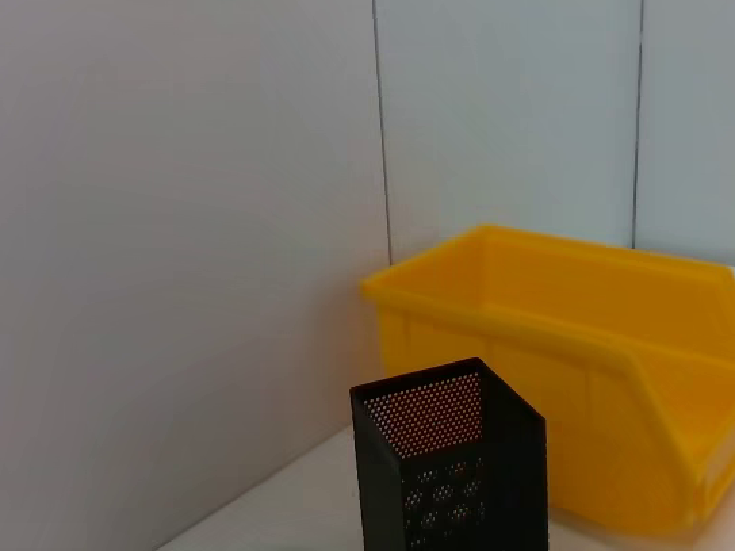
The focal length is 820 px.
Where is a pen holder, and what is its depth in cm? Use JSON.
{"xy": [454, 470], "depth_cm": 36.1}
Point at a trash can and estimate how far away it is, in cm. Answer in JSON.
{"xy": [609, 362], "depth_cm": 41.8}
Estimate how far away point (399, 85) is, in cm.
56.9
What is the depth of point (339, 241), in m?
0.546
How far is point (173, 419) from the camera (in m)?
0.465
